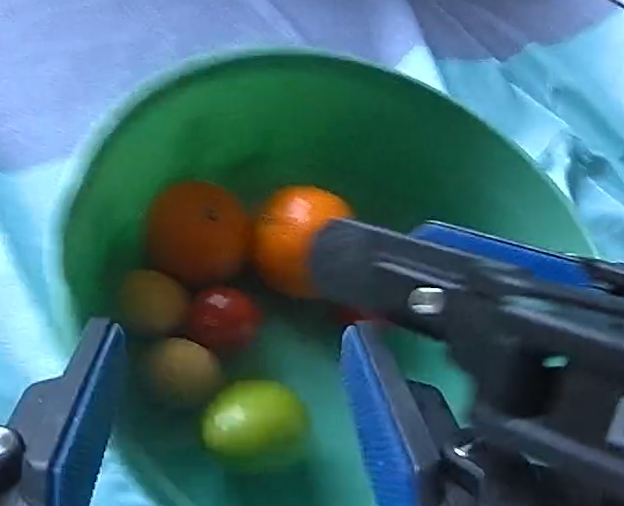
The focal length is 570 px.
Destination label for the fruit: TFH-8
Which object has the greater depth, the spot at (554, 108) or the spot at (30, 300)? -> That would be the spot at (554, 108).
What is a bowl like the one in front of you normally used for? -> Holding food or other items
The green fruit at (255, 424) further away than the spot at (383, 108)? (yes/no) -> No.
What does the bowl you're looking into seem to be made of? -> It seems to be made of plastic.
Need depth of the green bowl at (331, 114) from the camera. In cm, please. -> That's 24.2 centimetres.
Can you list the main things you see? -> Bowl, assorted fruit, gripper parts, cloth
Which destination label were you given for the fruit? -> The destination label for the fruit is TFH-8.
